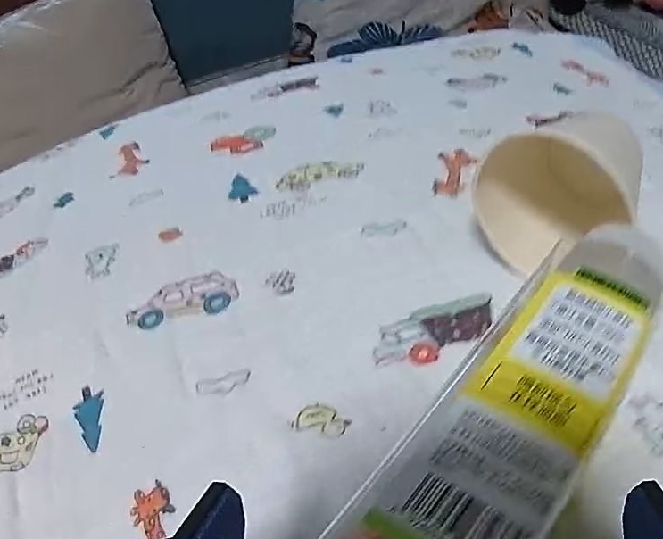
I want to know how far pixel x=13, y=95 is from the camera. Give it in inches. roughly 33.0in
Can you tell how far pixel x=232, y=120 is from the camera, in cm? roughly 39.3cm
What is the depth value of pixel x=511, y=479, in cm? roughly 10.9cm
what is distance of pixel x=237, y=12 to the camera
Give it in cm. roughly 104.2cm
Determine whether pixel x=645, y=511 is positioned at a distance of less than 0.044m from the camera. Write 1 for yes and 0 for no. 0
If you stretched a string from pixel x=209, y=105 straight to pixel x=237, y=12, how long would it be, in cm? roughly 74.4cm
